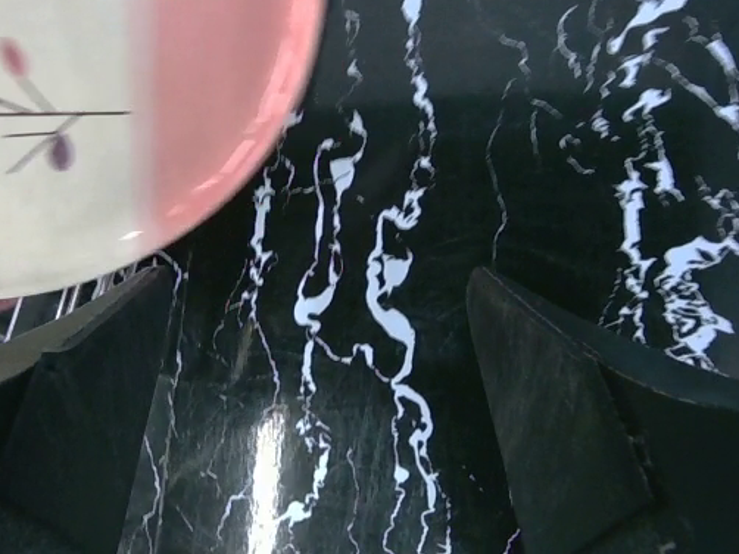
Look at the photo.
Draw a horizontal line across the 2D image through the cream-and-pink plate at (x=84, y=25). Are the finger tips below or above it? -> below
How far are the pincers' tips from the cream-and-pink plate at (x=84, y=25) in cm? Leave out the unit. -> 11.0
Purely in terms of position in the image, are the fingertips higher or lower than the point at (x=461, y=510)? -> higher
